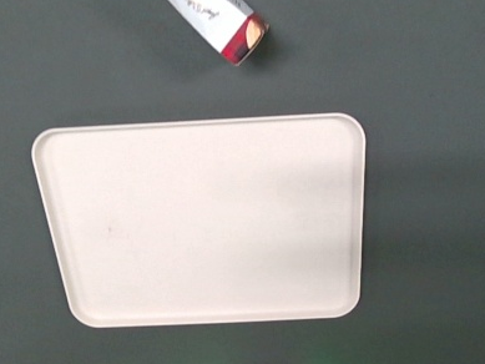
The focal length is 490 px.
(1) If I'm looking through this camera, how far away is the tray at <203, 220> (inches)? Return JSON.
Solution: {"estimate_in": 22.7}
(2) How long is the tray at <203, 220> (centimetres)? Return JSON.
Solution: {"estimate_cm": 37.1}
